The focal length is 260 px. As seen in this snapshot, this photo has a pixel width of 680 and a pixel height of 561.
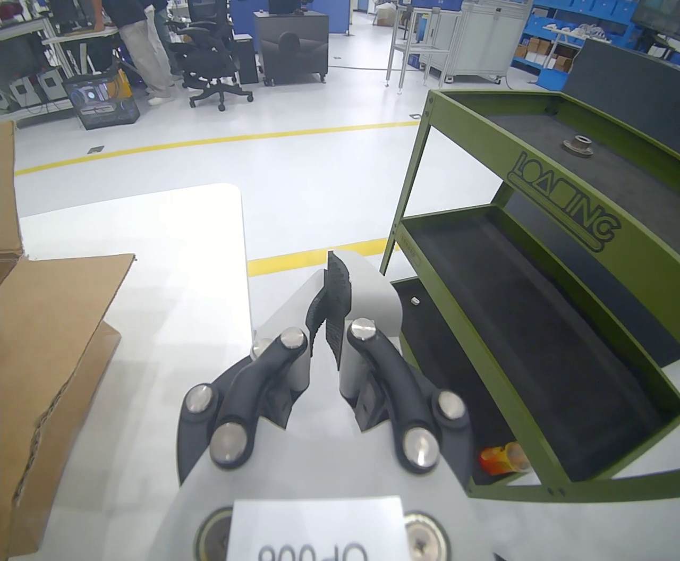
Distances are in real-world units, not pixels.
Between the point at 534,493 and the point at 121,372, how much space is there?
66.6cm

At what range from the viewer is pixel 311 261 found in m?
1.250

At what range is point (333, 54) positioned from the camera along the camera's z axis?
3672 mm

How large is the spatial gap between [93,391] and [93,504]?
0.120 meters

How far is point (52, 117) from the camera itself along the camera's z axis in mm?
2419

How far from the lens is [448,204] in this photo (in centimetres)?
152.6

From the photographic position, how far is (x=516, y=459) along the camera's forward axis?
53.0cm

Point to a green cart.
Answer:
[419,211]

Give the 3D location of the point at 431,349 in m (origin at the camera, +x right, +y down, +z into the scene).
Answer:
(0.338, 0.254, 0.814)

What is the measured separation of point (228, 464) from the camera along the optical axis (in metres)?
0.052

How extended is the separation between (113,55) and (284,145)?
76.36 inches

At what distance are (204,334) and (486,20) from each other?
402.6cm

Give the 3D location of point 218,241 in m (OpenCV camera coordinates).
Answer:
(-0.189, -0.052, 0.445)

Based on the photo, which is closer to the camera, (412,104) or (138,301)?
(138,301)

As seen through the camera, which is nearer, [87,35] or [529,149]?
[529,149]

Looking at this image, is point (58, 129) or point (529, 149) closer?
point (529, 149)

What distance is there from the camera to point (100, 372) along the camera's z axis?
30.3 cm

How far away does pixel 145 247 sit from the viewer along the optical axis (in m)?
0.439
